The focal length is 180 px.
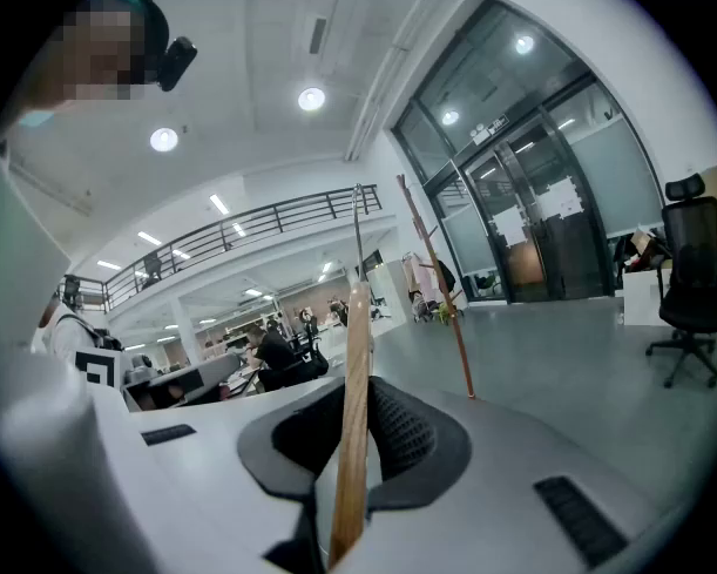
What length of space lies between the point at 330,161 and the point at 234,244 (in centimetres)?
356.0

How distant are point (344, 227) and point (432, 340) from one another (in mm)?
3148

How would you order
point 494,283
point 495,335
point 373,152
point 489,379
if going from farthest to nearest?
point 373,152, point 494,283, point 495,335, point 489,379

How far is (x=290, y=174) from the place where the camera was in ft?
13.887

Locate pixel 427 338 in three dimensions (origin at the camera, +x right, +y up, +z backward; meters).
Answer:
(1.297, -0.968, -3.120)

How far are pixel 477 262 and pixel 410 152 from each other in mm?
3001

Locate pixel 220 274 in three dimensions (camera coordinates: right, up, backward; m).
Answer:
(-3.008, 0.287, -3.281)

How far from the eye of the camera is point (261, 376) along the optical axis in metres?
1.892

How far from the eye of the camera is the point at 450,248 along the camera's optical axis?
3597 mm

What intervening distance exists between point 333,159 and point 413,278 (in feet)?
13.801

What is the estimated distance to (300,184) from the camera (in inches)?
167.63

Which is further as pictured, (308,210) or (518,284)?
(308,210)

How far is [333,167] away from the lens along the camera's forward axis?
4572mm

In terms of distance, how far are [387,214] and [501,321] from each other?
3561 mm

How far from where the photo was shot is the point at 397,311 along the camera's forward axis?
17.428ft

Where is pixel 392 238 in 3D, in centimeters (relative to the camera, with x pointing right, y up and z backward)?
(99.3, 140.7, -502.4)

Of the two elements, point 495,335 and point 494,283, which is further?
point 494,283

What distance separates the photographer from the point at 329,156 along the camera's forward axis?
14.477 feet

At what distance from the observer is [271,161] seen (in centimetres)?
392.0

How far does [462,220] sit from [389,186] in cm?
213.5

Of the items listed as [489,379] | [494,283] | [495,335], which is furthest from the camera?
[494,283]

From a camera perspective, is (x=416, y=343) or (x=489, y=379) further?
(x=416, y=343)

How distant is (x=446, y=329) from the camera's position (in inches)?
122.26
